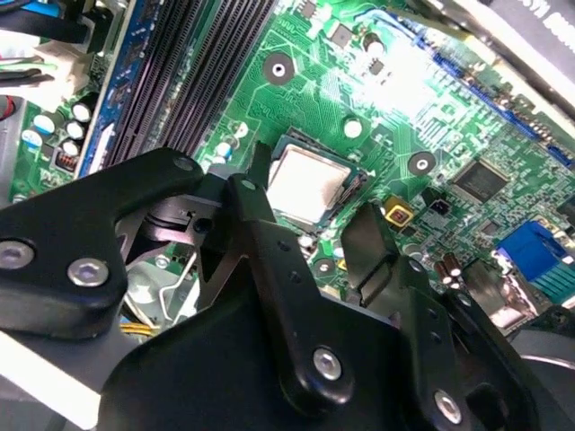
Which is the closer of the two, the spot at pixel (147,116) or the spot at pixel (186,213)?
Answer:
The spot at pixel (186,213).
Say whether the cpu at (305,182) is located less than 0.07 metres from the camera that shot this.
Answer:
No.
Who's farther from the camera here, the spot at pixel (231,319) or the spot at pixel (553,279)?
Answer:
The spot at pixel (553,279).
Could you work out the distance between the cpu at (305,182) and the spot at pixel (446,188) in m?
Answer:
Approx. 0.067 metres.
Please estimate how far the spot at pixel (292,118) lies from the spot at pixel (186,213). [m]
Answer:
Approx. 0.065 metres.
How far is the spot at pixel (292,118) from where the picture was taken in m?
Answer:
Approx. 0.147 metres.
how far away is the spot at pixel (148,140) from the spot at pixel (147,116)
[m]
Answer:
Approx. 0.012 metres.
